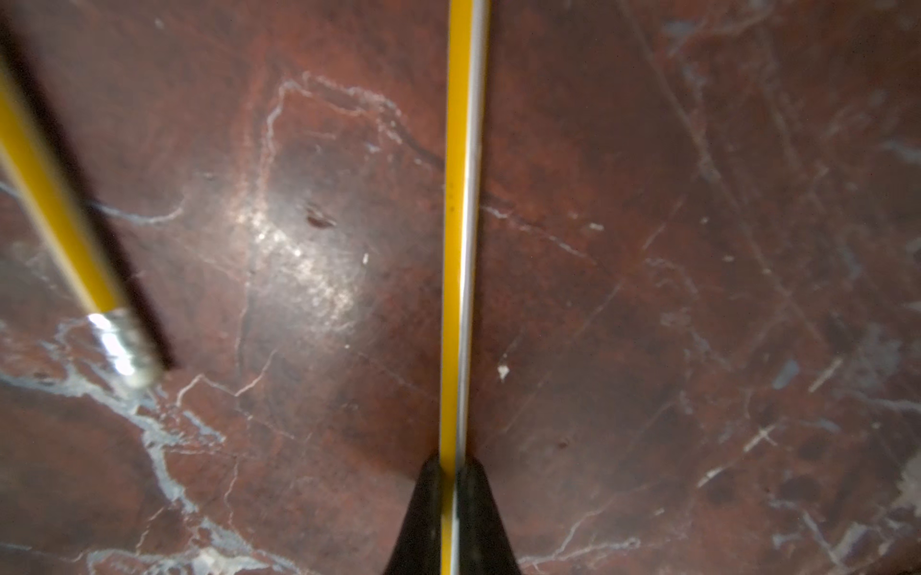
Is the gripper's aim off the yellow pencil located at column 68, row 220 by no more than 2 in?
No
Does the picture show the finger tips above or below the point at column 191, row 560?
Above
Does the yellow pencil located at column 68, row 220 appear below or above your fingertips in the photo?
Above
